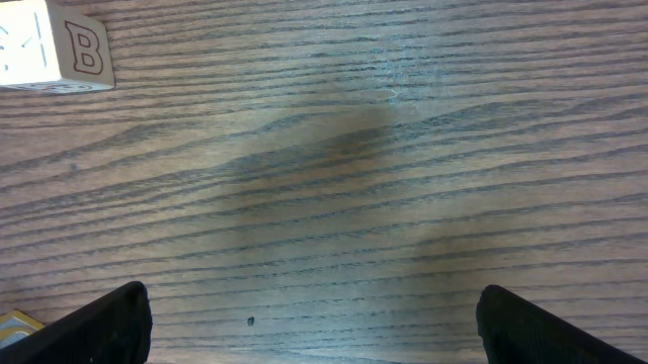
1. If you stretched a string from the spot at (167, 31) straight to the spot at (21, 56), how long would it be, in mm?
54 millimeters
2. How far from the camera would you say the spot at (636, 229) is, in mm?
144 millimeters
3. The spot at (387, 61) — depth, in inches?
5.5 inches
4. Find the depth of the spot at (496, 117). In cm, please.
14.1 centimeters
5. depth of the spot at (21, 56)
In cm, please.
12.2 centimeters
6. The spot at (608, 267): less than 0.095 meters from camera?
No
